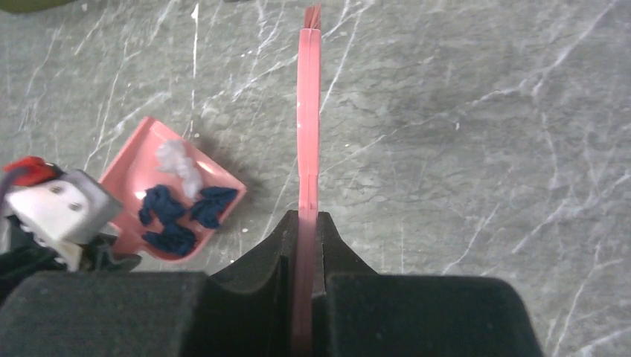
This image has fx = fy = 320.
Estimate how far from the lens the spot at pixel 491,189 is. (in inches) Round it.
About 14 inches
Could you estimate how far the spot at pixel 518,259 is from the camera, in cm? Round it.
About 36 centimetres
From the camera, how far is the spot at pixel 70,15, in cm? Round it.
About 47 centimetres
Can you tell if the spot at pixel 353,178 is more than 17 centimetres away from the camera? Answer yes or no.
Yes
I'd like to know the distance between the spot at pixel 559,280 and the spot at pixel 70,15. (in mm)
About 731 millimetres
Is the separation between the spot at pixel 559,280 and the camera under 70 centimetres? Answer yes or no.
Yes
